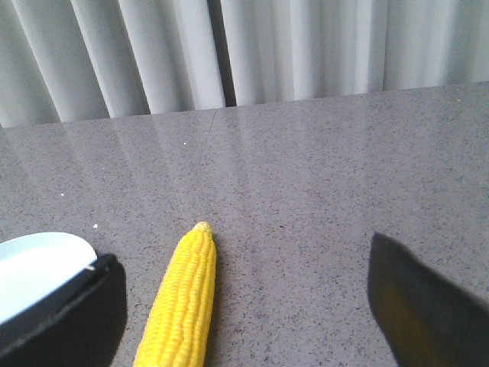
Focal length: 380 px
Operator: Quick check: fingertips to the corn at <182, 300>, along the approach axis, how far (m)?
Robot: 0.149 metres
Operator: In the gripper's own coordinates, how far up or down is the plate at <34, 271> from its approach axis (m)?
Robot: down by 0.175 metres
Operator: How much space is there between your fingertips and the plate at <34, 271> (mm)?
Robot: 386 millimetres
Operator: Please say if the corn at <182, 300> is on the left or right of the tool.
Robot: left
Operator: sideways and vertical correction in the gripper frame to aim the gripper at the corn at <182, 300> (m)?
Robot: left by 0.052 metres / down by 0.128 metres
